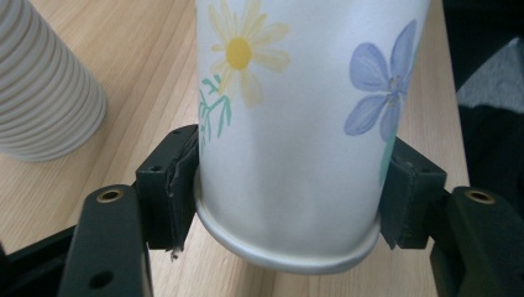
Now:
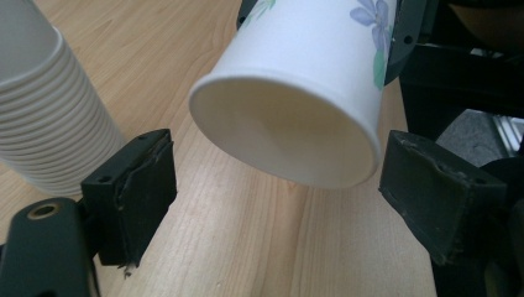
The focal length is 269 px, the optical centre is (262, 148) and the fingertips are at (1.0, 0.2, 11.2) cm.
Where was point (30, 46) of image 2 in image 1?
out of view
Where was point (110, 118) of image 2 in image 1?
[82, 65]
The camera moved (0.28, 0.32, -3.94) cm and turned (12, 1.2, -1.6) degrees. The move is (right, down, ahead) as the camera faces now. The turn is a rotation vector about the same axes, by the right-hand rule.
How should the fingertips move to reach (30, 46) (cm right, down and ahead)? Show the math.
Match in image 1: out of view, so can't triangulate
Depth by eye ≈ 13.4 cm
Right of the camera = (x - centre x) × depth / focal length = (30 - 262) × 13.4 / 269 = -11.6 cm
Down from the camera = (y - centre y) × depth / focal length = (46 - 148) × 13.4 / 269 = -5.1 cm
Offset = (right, down, depth) - fingertips = (-11.6, -5.1, 13.4) - (1.0, 0.2, 11.2) = (-12.6, -5.3, 2.2) cm
If I closed now, would that point be between the fingertips? no
